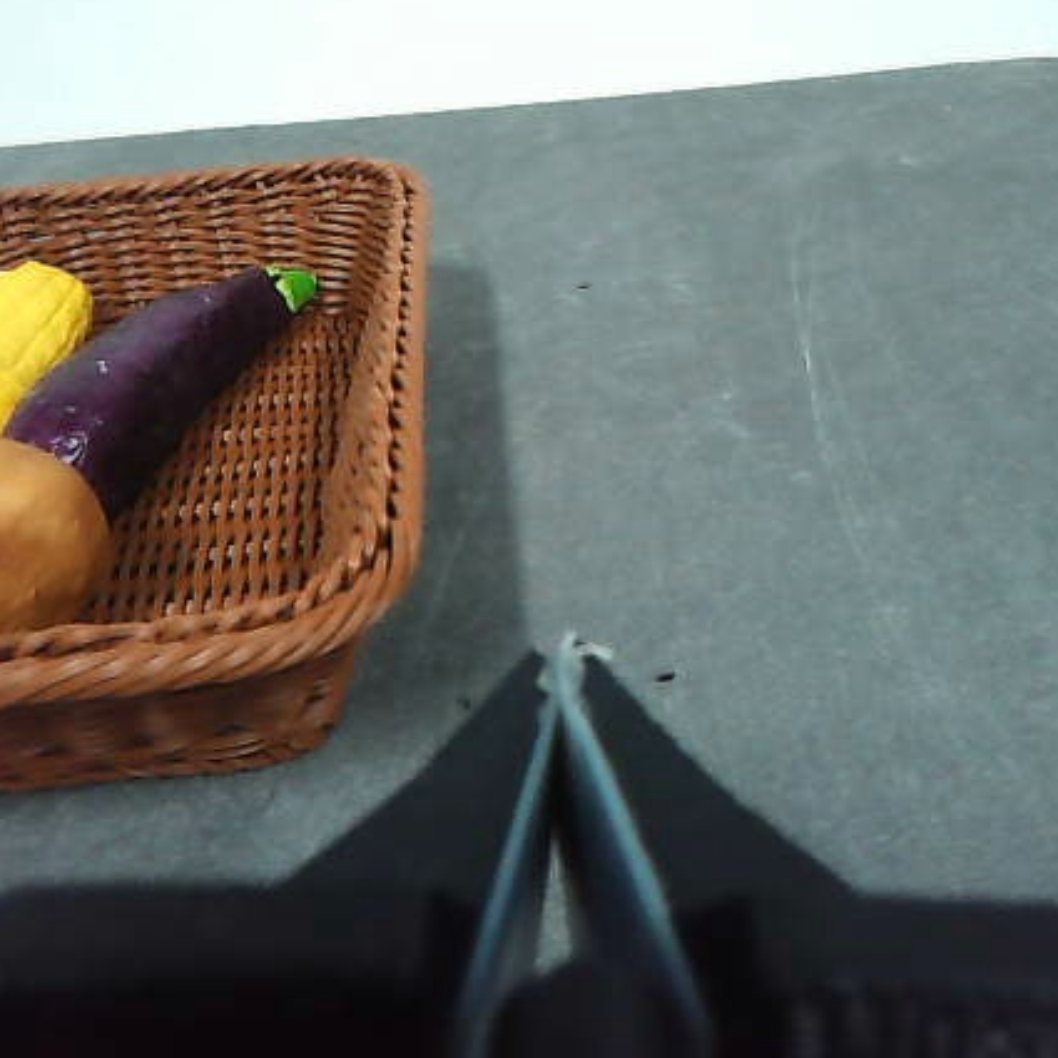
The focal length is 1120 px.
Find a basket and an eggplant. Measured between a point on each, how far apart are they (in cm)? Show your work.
Basket: at (267, 546), depth ≈ 32.9 cm
Eggplant: at (113, 409), depth ≈ 32.4 cm
Gap across the image ≈ 5.8 cm
Depth gap = 32.9 − 32.4 = 0.5 cm
Total distance = √(gap across the image² + depth gap²) = √(5.8² + 0.5²) = 5.8 cm
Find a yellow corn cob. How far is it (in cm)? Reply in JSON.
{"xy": [31, 312], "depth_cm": 37.8}
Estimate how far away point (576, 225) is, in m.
0.548
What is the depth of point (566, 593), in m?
0.322
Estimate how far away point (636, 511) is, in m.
0.353
